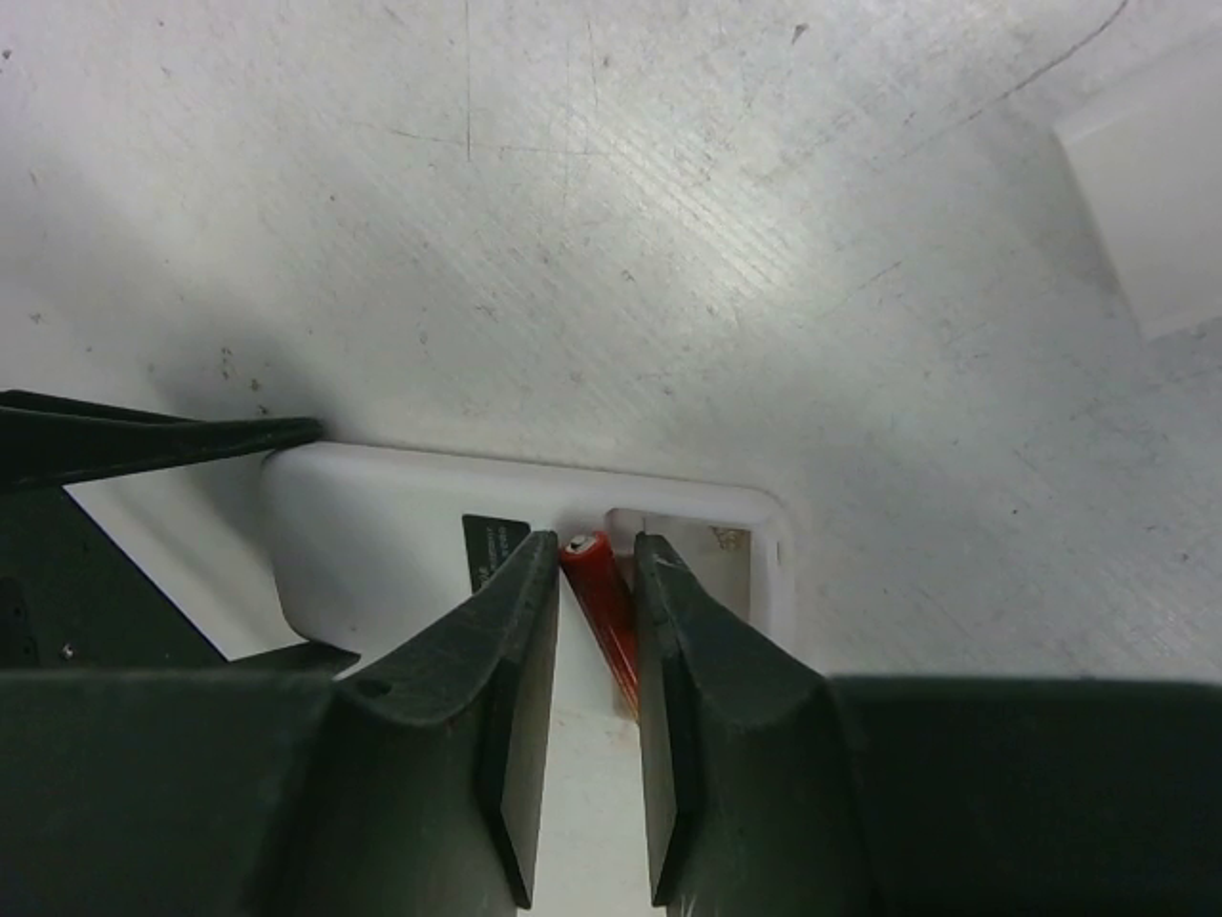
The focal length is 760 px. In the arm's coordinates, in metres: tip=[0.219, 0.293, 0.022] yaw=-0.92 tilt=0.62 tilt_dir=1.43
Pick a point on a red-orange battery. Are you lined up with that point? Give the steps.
Red-orange battery: at (587, 562)
Where the gripper would land if it went straight down: (592, 550)
Gap right in the picture ≈ 0.003 m
Gap up in the picture ≈ 0.003 m
Picture right, in the arm's axes = (cos(yaw), sin(yaw)) = (cos(-0.92), sin(-0.92)) = (0.606, -0.796)
Picture up, in the arm's axes = (-sin(yaw), cos(yaw)) = (0.796, 0.606)
Move = gap right × picture right + gap up × picture up = 0.003 × (0.606, -0.796) + 0.003 × (0.796, 0.606) = (0.004, -0.001) m
Target = tip + move = (0.219, 0.293) + (0.004, -0.001) = (0.223, 0.292) m
Distance to move = √(0.004² + (-0.001)²) = 0.004 m
Lined up (within 0.02 m)? 0.004 < 0.02, so yes
